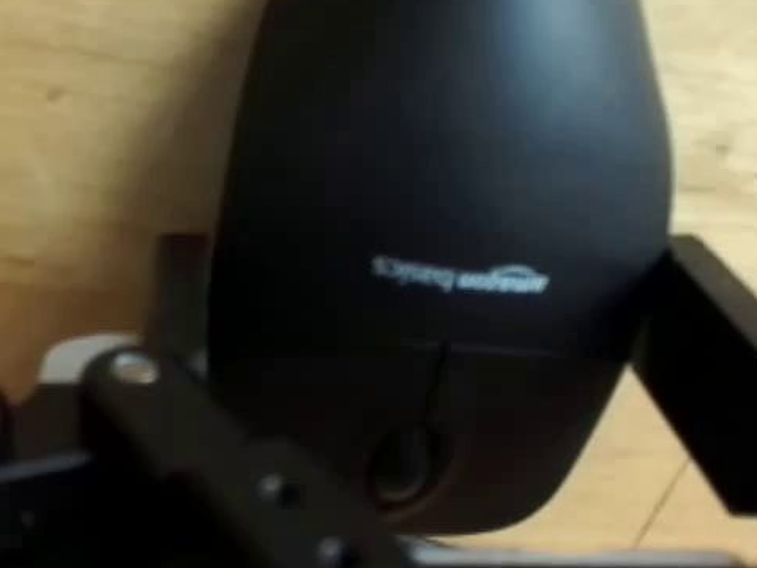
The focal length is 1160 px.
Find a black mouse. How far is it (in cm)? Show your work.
Pixel: (440, 242)
Endpoints: (234, 139), (669, 218)
Size in pixels = √((669 - 234)² + (218 - 139)²) = 442 px
True size ≈ 5.6 cm
Distance = focal length · true size / size in pixels = 1160 · 5.6 / 442 = 14.7 cm
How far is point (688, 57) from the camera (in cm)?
16.8
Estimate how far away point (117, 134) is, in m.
0.171
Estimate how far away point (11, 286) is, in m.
0.181
